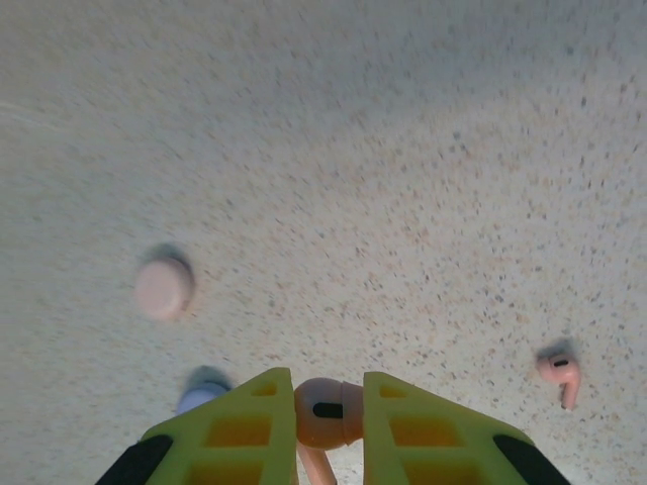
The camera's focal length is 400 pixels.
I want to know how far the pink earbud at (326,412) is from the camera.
~8.7 centimetres.

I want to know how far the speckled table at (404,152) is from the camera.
~26.2 centimetres.

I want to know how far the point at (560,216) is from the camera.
~23.1 centimetres.

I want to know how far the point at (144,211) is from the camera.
~33.2 centimetres.

